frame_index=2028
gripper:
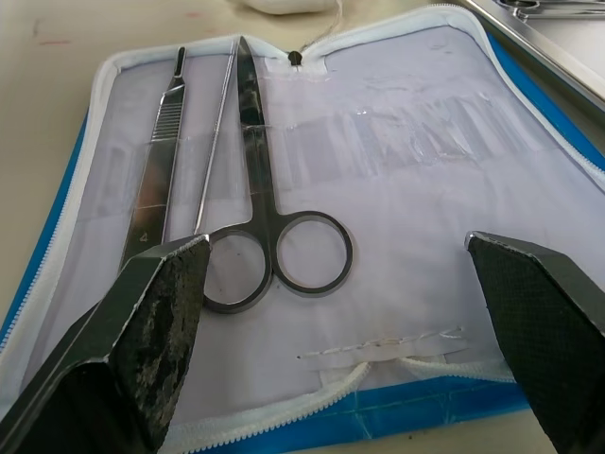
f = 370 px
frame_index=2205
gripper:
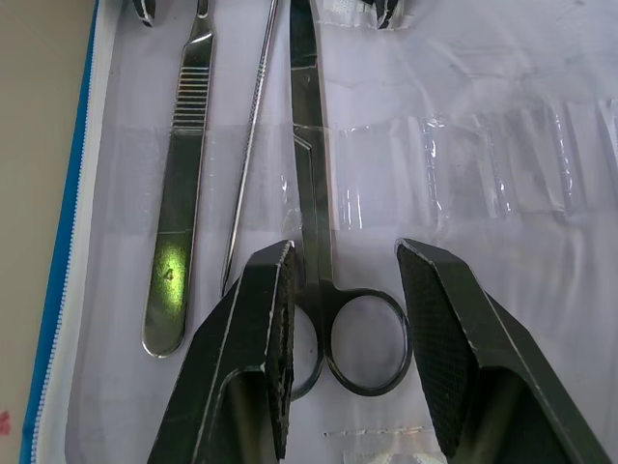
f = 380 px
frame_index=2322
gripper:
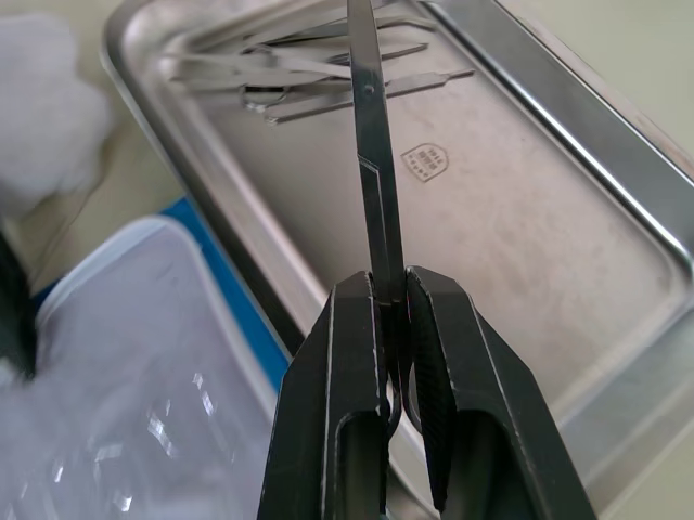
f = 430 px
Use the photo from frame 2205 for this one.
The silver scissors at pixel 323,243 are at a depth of 11cm.
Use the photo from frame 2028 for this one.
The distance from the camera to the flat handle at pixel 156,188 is 13cm.
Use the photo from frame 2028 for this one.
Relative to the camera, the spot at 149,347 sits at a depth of 6cm.
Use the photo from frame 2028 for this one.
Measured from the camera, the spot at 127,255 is 11cm away.
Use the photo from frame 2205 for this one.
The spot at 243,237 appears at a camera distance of 12cm.
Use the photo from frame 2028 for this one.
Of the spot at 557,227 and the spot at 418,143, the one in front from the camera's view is the spot at 557,227.
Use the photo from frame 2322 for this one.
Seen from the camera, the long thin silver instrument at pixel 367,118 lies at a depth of 10cm.
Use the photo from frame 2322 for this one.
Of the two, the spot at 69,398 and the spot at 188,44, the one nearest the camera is the spot at 69,398.
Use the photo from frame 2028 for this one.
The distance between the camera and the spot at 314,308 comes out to 10cm.
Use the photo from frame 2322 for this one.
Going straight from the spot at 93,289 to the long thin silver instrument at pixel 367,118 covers 16cm.
